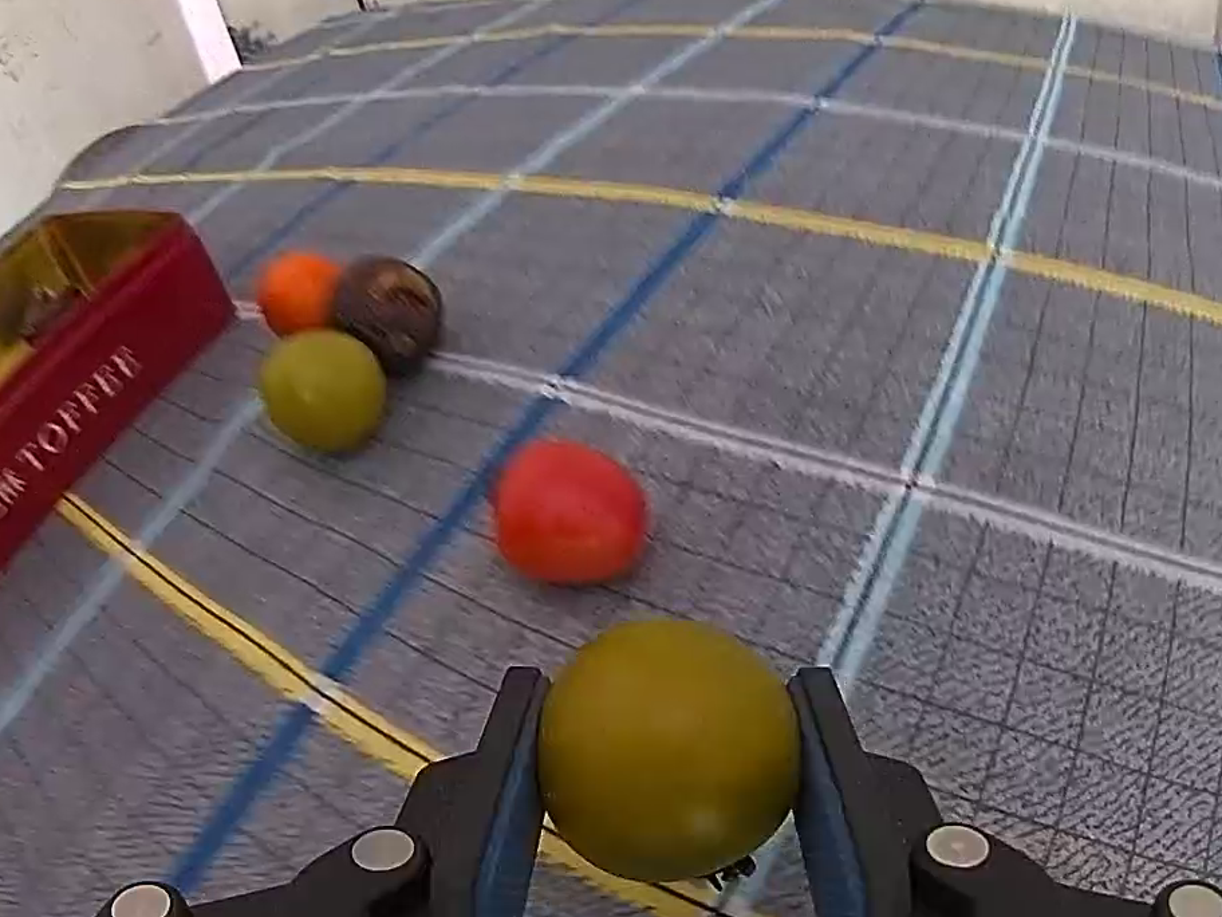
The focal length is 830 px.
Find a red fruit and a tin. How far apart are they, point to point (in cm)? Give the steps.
Red fruit: at (570, 510), depth: about 17.3 cm
Tin: at (4, 483), depth: about 21.9 cm
Difference across the image: about 21.0 cm
Depth difference = 21.9 - 17.3 = 4.6 cm
Total distance = sqrt(difference across the image^2 + depth difference^2) = sqrt(21.0^2 + 4.6^2) = 21.5 cm
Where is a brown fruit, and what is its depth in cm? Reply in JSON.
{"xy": [393, 315], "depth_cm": 23.8}
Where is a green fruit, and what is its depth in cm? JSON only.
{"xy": [670, 747], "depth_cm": 9.7}
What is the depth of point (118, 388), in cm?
25.9
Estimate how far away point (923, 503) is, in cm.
18.8
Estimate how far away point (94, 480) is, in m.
0.249
